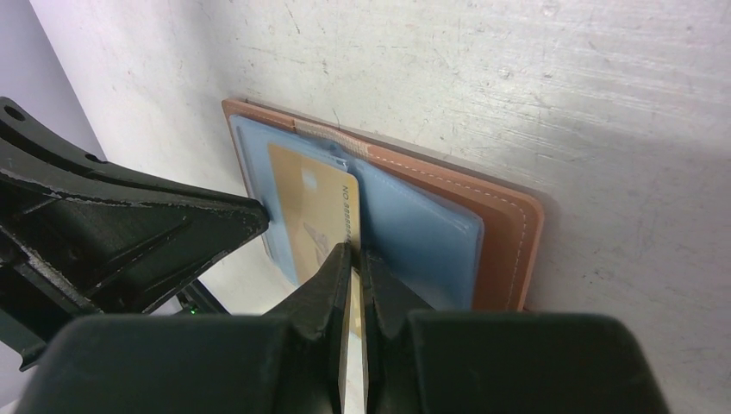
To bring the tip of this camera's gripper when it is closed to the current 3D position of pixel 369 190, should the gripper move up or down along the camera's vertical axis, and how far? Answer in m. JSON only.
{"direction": "up", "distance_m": 0.024}

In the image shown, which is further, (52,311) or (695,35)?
(52,311)

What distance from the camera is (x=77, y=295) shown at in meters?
0.152

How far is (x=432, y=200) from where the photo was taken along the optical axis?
11.3cm

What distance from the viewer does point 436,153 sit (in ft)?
0.372

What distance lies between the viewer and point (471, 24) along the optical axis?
0.290ft

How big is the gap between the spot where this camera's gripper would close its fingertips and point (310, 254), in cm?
3.6

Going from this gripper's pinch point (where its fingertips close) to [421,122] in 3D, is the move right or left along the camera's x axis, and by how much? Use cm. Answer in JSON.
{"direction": "right", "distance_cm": 2.1}

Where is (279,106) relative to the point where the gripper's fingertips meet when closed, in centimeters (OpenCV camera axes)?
(-3.3, -6.2, 1.3)

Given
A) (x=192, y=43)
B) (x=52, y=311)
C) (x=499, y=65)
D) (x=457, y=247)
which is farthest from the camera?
(x=192, y=43)

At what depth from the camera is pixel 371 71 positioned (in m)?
0.117

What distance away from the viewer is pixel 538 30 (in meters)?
0.079

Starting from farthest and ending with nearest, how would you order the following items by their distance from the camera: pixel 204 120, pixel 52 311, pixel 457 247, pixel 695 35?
pixel 204 120, pixel 52 311, pixel 457 247, pixel 695 35

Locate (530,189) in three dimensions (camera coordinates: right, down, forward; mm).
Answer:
(44, -4, 97)

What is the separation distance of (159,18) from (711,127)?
0.812ft

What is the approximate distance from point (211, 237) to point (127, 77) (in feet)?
0.690

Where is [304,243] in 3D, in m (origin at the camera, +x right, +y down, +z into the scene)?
(-0.028, 0.018, 0.179)

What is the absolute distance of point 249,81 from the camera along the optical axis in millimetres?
171

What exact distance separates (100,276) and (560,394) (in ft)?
0.604

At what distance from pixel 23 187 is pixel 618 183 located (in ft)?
0.610

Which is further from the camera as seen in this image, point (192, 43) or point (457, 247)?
point (192, 43)

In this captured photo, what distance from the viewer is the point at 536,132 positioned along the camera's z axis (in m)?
0.089

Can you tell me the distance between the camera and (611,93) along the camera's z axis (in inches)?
2.94

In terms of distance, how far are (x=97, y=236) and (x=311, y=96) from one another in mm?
109

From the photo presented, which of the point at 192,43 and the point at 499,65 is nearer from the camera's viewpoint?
the point at 499,65

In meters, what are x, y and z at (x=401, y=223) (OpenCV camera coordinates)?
(0.013, 0.006, 0.125)

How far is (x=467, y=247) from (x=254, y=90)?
0.401ft
